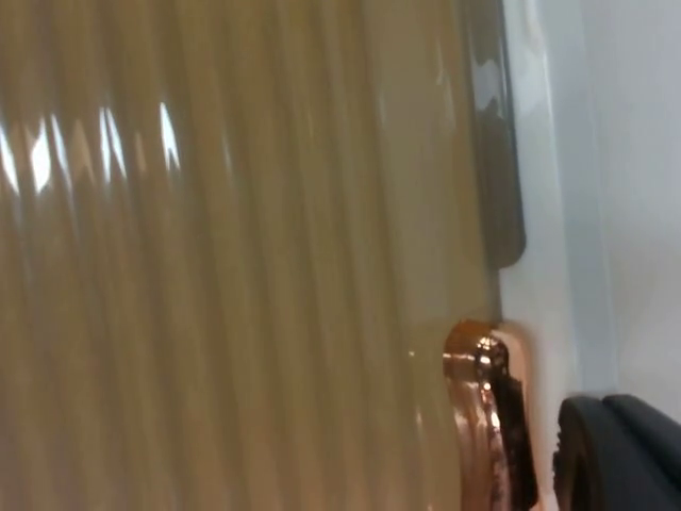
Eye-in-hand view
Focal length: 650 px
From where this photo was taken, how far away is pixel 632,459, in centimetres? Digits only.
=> 9.3
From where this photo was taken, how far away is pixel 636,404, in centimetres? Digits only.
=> 11.4
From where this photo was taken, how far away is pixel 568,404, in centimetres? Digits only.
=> 11.6
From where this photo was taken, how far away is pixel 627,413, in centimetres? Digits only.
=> 10.9
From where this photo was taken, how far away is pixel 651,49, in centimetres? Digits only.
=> 16.2
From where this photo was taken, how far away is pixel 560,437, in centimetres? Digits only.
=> 11.8
